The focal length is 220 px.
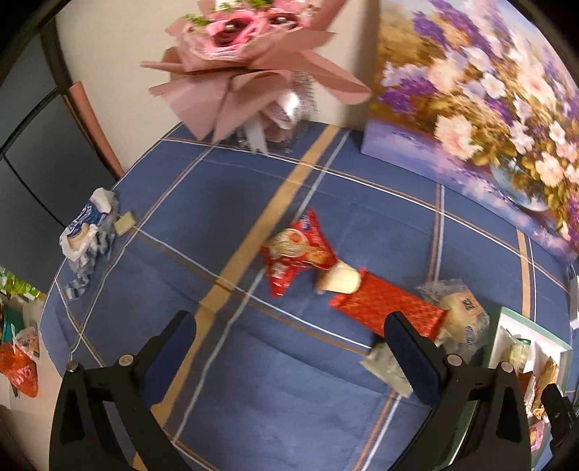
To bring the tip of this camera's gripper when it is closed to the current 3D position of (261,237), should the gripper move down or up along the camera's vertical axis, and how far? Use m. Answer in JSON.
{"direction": "up", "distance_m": 0.050}

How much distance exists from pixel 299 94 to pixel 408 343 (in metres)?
0.298

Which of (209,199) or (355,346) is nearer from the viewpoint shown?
(355,346)

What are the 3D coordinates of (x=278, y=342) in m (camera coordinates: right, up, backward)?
(-0.010, -0.098, -0.219)

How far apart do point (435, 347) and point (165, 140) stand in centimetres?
63.5

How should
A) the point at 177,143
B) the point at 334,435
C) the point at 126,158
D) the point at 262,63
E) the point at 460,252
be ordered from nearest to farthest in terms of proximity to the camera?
the point at 334,435 → the point at 262,63 → the point at 460,252 → the point at 177,143 → the point at 126,158

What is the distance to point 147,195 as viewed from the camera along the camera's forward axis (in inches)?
14.11

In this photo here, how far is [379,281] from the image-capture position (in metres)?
0.231

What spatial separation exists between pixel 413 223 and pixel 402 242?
41 millimetres

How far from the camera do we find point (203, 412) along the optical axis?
0.181 metres

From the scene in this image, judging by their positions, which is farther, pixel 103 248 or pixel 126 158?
pixel 126 158

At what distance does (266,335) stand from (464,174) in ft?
1.283

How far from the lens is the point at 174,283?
0.261m

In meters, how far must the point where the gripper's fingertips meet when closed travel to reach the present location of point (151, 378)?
0.088

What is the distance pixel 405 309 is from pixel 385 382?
0.081m

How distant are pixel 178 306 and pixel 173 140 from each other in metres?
0.426

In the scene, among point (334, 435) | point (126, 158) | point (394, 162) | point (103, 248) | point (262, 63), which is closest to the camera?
point (334, 435)

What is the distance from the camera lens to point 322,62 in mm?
206

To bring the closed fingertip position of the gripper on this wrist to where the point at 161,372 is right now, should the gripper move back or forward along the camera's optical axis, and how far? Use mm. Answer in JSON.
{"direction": "back", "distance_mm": 66}

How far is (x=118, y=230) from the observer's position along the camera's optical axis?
1.008 feet

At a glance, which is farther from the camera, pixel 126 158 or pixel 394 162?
pixel 126 158

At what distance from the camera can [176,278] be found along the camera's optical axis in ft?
0.871

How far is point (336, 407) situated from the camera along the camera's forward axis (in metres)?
0.179

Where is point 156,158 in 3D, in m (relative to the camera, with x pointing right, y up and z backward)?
(-0.308, 0.210, -0.423)

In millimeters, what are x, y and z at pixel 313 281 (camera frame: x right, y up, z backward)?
(29, -37, -250)

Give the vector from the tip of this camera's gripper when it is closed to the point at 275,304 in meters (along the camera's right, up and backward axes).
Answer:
(-0.014, -0.027, -0.110)

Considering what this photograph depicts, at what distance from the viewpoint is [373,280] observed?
234mm
